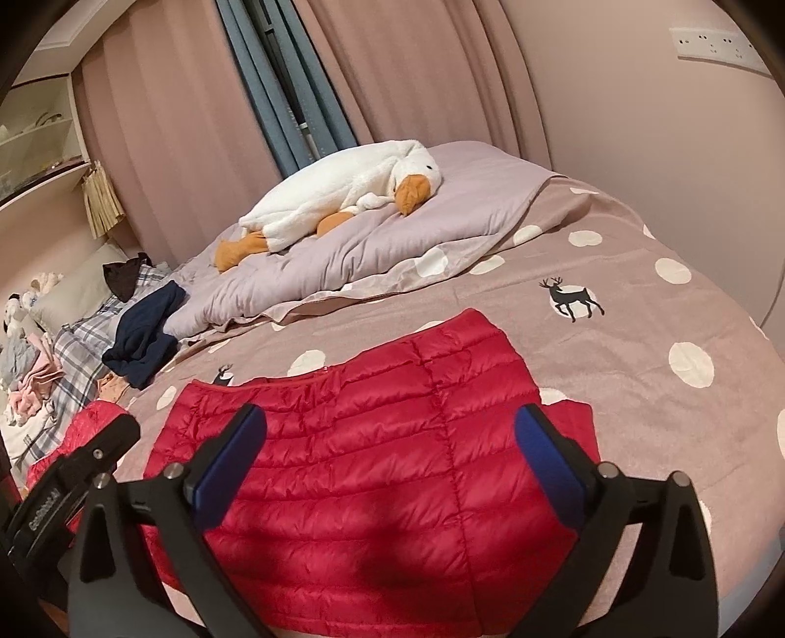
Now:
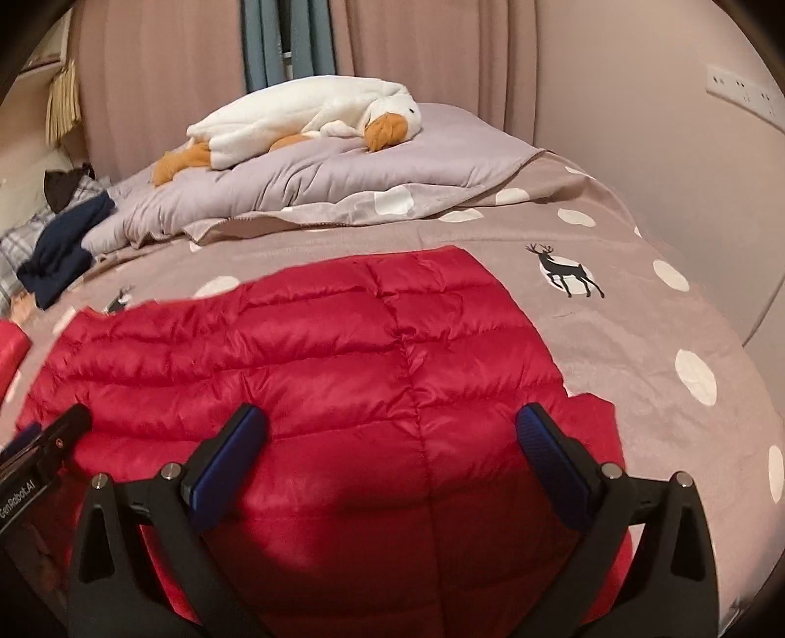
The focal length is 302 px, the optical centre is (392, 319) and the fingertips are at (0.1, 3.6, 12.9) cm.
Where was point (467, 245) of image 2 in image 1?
[492, 294]
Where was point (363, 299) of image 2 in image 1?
[412, 367]
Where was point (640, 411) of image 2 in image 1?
[630, 404]
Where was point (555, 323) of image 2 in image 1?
[560, 346]
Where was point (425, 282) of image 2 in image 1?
[448, 347]
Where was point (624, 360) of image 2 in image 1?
[618, 366]
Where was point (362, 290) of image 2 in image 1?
[410, 362]
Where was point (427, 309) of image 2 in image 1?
[449, 366]
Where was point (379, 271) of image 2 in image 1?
[420, 346]
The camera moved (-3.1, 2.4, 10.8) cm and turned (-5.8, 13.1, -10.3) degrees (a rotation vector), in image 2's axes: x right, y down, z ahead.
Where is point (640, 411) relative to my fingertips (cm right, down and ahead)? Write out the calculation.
Same point in image 1: (630, 404)
Lens distortion: too large to triangulate
Depth by eye ≈ 16.6 cm
Right of the camera ≈ 19.2 cm
Down from the camera ≈ 7.1 cm
From the fingertips = (right, down, depth) - fingertips = (19.2, 7.1, 16.6) - (0.1, 3.6, 12.9) = (19.1, 3.5, 3.7) cm
Between the fingers? no
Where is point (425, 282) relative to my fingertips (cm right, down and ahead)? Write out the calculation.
Same point in image 1: (448, 347)
Lens distortion: small
Corrected for the turn = (448, 347) rotated by (5.8, -13.1, 10.3) degrees = (375, 319)
Shift in x = 375 - 425 = -50 px
Pixels from centre = 375 - 392 = -17 px
Depth = (focal length × move right - pixels from centre × move ahead) / shift = (302 × (-3.1) - (-17) × 10.8) / (-50) = (-936.2 - (-183.6)) / (-50) = -752.6 / (-50) = 15.1 cm
Right of the camera = (x - centre x) × depth / focal length = (425 - 392) × 15.1 / 302 = 1.7 cm
Down from the camera = (y - centre y) × depth / focal length = (282 - 319) × 15.1 / 302 = -1.8 cm
From the fingertips = (right, down, depth) - fingertips = (1.7, -1.8, 15.1) - (0.1, 3.6, 12.9) = (1.6, -5.4, 2.2) cm
Between the fingers? no
